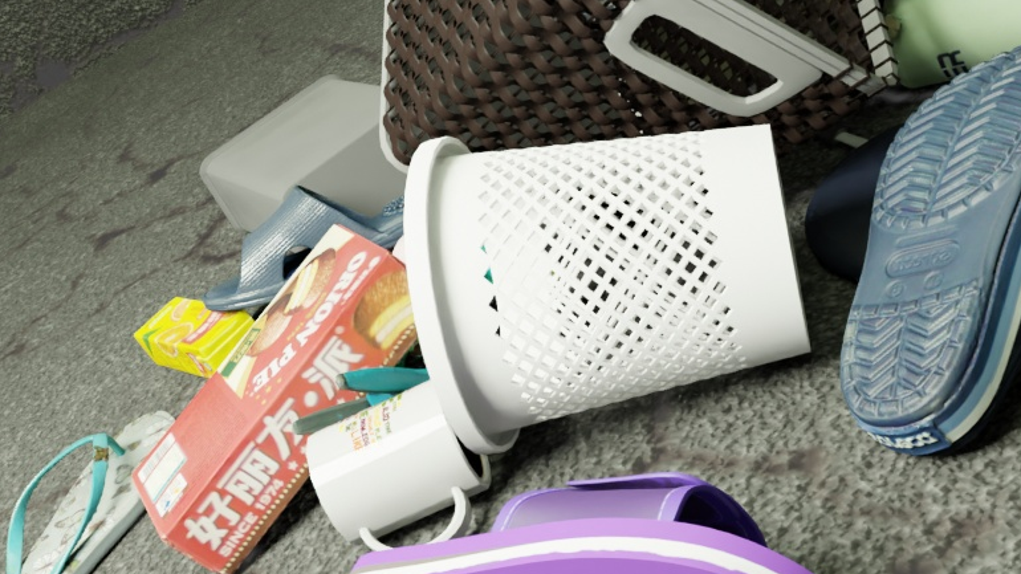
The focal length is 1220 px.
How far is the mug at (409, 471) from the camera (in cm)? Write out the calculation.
Edge pixels: (331, 524), (483, 457)
Real span ≈ 10.1 cm
Span in pixels = √((483 - 331)² + (524 - 457)²) = 166 px
Depth = focal length · real span / span in pixels = 1220 · 10.1 / 166 = 74.2 cm
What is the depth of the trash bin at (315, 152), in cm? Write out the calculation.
Edge pixels: (198, 173), (404, 173)
Real span ≈ 21.0 cm
Span in pixels = 404 - 198 = 206 px
Depth = focal length · real span / span in pixels = 1220 · 21.0 / 206 = 124.4 cm
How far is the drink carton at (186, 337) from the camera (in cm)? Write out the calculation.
Edge pixels: (134, 337), (253, 320)
Real span ≈ 10.8 cm
Span in pixels = √((253 - 134)² + (337 - 320)²) = 120 px
Depth = focal length · real span / span in pixels = 1220 · 10.8 / 120 = 109.8 cm
